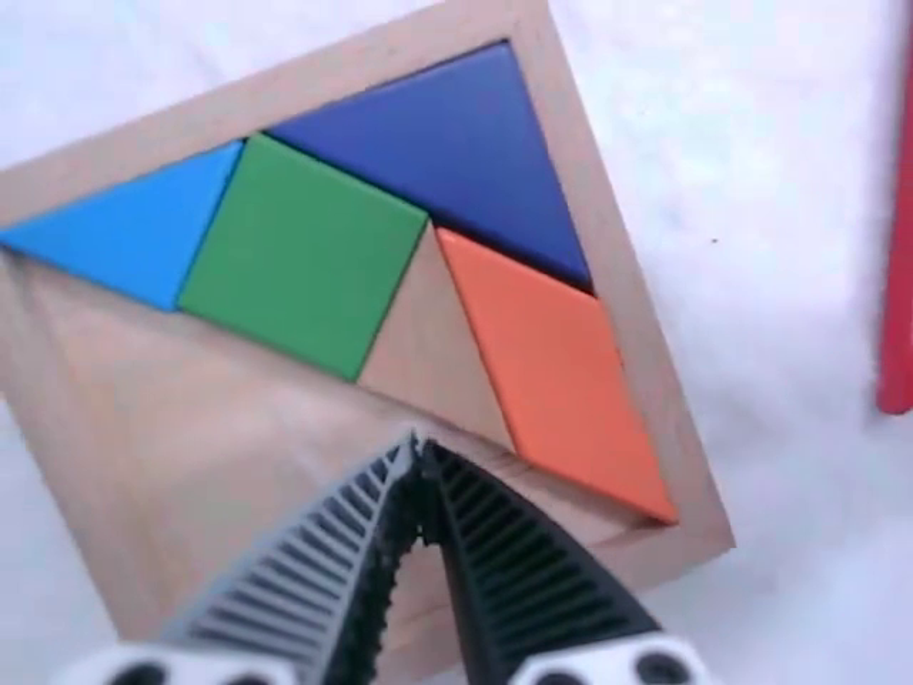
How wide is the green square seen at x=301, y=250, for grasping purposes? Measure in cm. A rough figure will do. That'd be about 4cm.
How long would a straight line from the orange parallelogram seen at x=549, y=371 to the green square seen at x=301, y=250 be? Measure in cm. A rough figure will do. Estimated: 5cm.
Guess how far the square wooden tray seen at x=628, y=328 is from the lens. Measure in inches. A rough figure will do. It's 5in away.
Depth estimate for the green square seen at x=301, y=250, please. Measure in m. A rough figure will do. The depth is 0.12m.
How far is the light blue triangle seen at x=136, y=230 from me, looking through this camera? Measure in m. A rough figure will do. Roughly 0.12m.
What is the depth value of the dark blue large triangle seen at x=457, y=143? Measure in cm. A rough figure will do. It's roughly 12cm from the lens.
